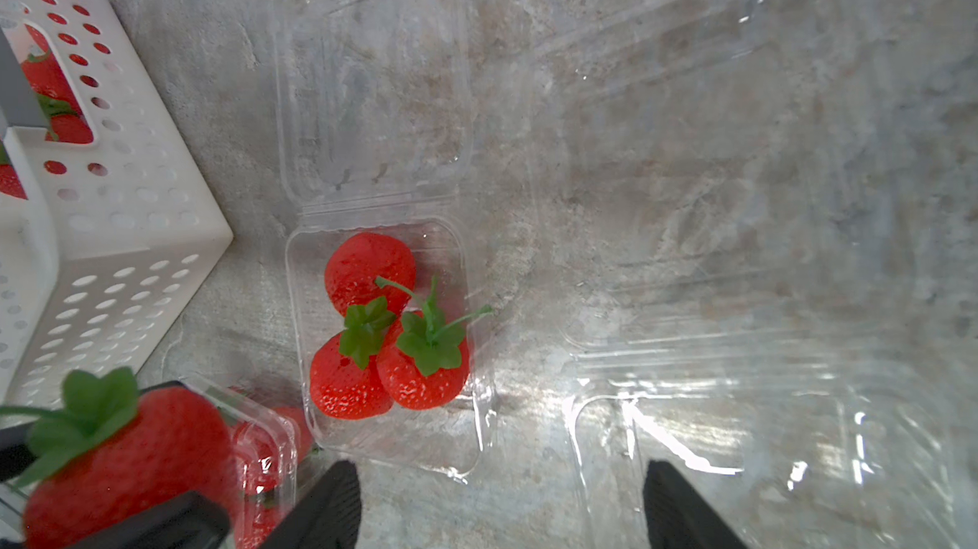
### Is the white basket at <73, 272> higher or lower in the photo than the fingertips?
Higher

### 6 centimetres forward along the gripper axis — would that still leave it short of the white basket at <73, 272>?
Yep

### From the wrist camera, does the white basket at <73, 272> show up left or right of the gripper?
Left

